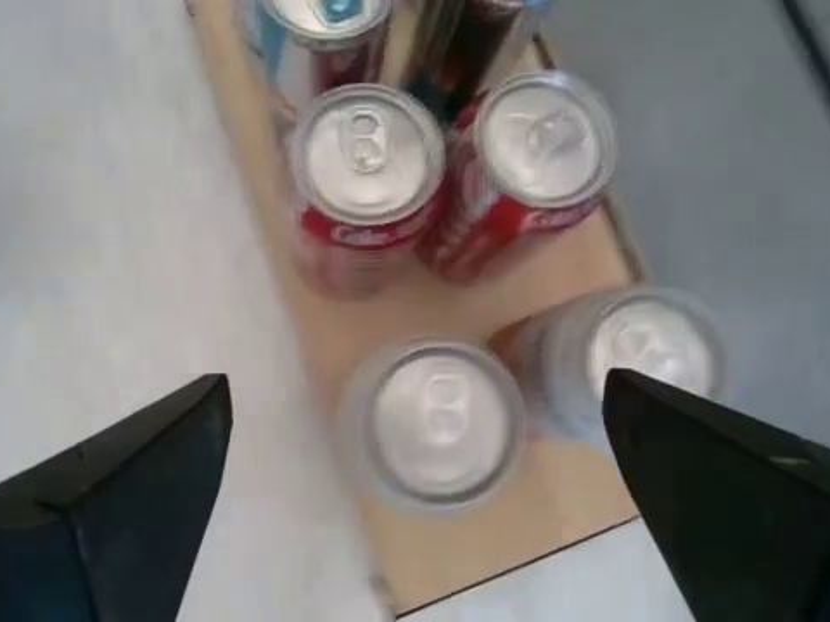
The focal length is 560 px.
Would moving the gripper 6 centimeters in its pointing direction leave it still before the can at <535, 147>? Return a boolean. True
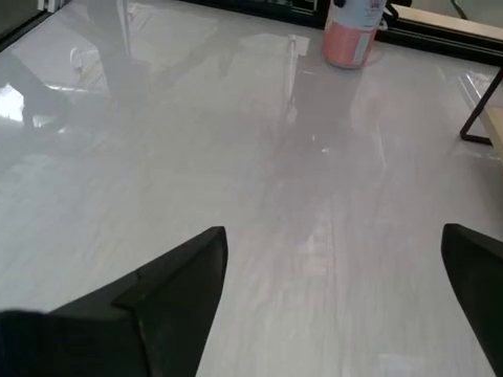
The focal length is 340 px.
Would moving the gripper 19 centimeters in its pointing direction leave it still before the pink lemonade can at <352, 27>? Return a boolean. True
